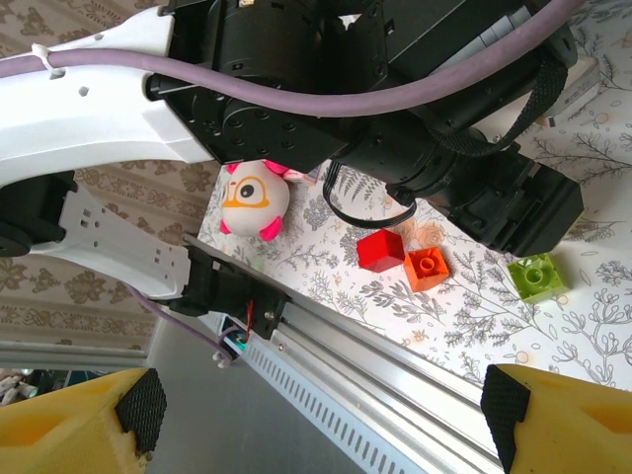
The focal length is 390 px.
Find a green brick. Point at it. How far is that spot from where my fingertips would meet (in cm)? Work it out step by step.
Where the fingertips would meet: pixel (323, 383), depth ≈ 9.3 cm
Green brick: pixel (534, 274), depth ≈ 29.6 cm
Forward = object depth - fingertip depth = 29.6 - 9.3 = 20.3 cm
Right of the fingertips ≈ 16.6 cm
Down from the fingertips ≈ -0.7 cm
Total distance = sqrt(forward^2 + right^2 + down^2) = sqrt(20.3^2 + 16.6^2 + (-0.7)^2) = 26.2 cm
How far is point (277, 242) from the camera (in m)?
0.591
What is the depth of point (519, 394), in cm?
7.8
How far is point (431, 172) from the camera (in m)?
0.225
